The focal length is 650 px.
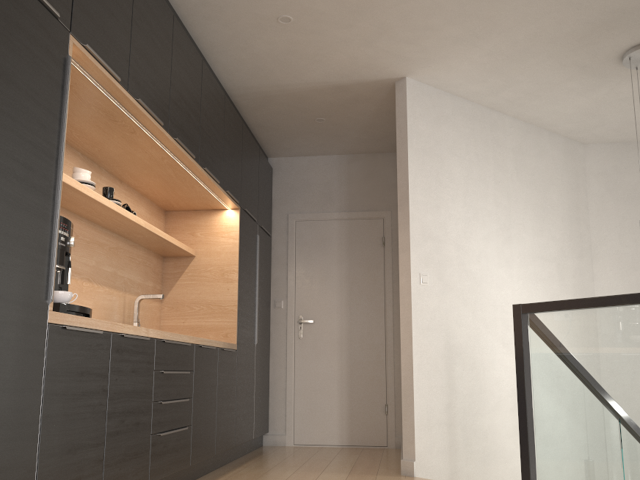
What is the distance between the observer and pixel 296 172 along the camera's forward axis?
20.6 ft

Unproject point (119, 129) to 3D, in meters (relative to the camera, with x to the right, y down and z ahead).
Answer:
(-1.04, -0.57, 3.36)

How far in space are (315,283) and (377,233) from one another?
0.74 meters

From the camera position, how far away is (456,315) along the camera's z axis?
4555mm

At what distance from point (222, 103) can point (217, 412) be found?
211 centimetres

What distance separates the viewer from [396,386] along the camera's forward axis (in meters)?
5.75

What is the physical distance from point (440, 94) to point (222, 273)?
2093mm

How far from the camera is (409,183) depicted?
4473 mm

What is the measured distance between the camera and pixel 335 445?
225 inches

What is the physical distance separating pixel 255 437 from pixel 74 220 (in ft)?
8.38

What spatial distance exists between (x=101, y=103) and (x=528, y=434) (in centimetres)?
264

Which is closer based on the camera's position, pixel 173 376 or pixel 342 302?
pixel 173 376

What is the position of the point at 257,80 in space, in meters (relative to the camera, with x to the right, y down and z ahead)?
(-0.44, -1.14, 4.67)

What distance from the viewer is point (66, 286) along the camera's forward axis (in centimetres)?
264

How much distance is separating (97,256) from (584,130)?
13.6 ft

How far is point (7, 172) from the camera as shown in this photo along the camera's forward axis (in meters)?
2.03

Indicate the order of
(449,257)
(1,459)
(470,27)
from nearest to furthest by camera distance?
(1,459)
(470,27)
(449,257)

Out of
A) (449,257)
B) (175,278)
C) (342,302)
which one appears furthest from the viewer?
(342,302)

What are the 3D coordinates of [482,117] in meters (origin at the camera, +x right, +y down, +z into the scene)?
(1.26, -0.95, 5.10)

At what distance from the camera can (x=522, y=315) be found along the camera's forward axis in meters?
3.40

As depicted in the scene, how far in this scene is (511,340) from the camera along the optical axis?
193 inches

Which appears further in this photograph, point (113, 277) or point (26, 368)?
point (113, 277)

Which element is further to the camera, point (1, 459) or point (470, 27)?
point (470, 27)
